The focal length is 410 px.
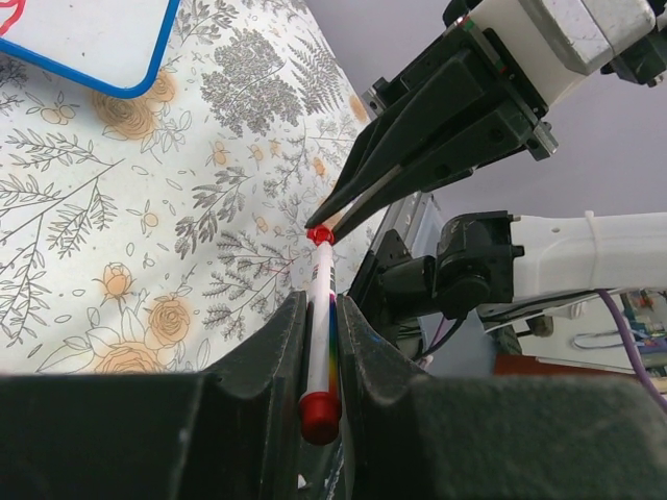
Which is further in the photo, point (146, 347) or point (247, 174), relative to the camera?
point (247, 174)

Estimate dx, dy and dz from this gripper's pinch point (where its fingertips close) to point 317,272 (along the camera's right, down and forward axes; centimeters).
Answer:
(-0.2, -1.0, 2.1)

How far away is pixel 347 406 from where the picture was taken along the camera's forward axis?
7.6cm

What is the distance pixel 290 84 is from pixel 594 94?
1.321 feet

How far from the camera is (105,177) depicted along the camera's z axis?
24.0cm

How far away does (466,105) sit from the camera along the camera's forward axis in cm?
18.8

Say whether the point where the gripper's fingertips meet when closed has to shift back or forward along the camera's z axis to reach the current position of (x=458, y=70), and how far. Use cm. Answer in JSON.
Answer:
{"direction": "forward", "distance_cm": 3.1}

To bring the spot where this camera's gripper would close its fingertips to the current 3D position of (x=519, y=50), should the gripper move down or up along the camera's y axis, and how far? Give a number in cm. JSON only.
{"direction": "up", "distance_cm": 10.9}

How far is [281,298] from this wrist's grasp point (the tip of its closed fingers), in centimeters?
18.4

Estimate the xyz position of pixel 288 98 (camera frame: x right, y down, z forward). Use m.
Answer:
(-0.039, -0.163, 0.428)

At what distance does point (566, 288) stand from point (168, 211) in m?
0.32

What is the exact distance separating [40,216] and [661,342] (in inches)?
124.12

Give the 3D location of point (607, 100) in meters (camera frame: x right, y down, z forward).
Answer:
(0.369, -0.201, 0.529)

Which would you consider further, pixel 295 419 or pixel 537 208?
pixel 537 208

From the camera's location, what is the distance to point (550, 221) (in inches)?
13.73

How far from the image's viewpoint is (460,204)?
27.08 inches

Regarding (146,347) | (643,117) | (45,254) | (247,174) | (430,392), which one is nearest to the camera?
(430,392)

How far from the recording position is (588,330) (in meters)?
2.63

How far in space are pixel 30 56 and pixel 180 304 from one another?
15.1cm

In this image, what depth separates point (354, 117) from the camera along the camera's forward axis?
55.1cm

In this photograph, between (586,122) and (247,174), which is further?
(586,122)

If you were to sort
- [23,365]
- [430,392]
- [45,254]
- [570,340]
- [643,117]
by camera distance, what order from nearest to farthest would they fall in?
[430,392] → [23,365] → [45,254] → [643,117] → [570,340]

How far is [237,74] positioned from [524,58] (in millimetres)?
266

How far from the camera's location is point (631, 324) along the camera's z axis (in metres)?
2.61

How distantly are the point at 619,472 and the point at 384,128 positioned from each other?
229 millimetres

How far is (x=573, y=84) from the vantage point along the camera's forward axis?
0.18m

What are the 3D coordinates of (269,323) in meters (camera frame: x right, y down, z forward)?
(-0.015, 0.019, 0.109)
